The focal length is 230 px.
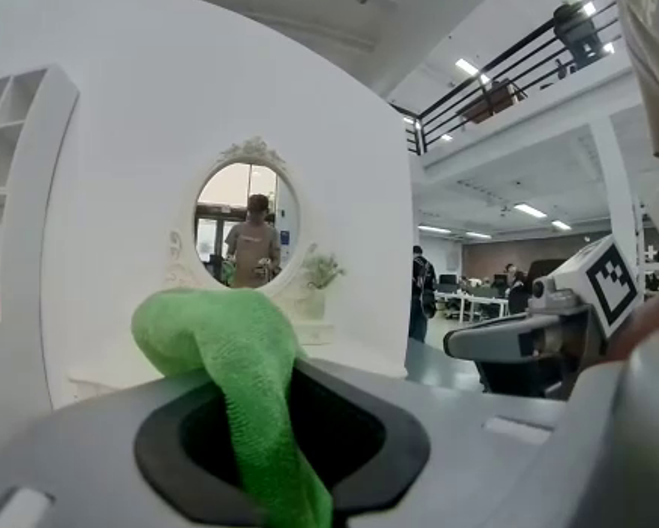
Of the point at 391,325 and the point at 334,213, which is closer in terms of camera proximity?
the point at 334,213

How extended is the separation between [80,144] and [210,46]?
91.9cm

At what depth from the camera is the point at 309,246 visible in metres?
1.07

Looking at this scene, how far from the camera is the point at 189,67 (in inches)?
31.99

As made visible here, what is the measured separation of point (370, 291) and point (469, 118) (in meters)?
3.65

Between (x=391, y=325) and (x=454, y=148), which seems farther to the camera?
(x=454, y=148)

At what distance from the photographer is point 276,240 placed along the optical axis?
105.0cm

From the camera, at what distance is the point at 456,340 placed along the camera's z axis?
8.00 inches

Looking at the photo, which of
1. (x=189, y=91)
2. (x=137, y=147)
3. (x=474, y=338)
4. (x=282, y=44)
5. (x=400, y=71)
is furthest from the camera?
(x=400, y=71)

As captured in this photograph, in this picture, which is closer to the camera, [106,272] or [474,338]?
[474,338]

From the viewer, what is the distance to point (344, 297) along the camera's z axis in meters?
1.15

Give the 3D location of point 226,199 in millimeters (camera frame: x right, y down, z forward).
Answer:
(-462, -295, 941)

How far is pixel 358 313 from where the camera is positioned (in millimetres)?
1186

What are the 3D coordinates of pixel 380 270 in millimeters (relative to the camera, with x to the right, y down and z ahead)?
(281, 38, 1272)

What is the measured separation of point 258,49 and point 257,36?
0.13 m

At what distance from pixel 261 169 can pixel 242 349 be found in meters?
1.09

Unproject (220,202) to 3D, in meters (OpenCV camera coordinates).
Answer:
(-0.485, -0.279, 0.927)

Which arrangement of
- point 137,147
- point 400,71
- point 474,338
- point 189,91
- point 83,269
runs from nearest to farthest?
point 474,338 < point 83,269 < point 137,147 < point 189,91 < point 400,71

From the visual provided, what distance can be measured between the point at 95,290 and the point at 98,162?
0.62 m

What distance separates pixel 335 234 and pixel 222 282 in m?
0.59

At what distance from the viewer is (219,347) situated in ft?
0.23

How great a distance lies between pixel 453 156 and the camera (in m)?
3.21

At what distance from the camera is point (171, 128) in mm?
795
